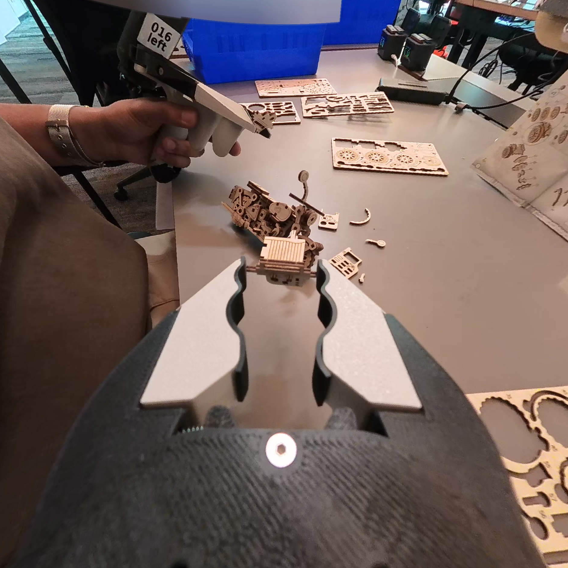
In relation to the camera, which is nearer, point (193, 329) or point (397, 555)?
point (397, 555)

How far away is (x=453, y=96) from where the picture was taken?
1.720ft

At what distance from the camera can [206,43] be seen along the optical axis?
471mm

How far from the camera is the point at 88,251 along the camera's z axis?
21.3cm

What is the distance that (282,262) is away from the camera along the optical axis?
0.465ft

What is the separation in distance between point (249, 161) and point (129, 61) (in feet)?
0.540

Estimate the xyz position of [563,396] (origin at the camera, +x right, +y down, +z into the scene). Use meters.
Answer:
(0.207, 0.084, 0.183)

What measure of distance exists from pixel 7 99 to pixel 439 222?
144.61 inches

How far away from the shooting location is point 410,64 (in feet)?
2.010

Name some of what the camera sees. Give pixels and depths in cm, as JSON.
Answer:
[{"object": "punched-out sheet", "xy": [533, 447], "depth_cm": 16.6}, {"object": "small slatted wooden block", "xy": [283, 258], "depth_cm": 14.2}, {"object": "blue bin", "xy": [256, 51], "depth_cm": 50.7}, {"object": "model", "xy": [269, 211], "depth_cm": 24.6}]

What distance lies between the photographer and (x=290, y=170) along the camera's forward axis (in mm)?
350

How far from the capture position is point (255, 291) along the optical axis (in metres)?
0.231

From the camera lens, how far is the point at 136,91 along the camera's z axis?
28.5 centimetres

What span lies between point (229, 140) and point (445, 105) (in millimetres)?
489

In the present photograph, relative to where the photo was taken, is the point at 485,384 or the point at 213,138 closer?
the point at 485,384

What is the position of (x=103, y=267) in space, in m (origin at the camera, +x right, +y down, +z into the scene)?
(-0.163, -0.015, 0.218)

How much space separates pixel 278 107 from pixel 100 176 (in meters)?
1.610

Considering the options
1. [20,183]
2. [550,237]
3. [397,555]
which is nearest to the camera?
[397,555]
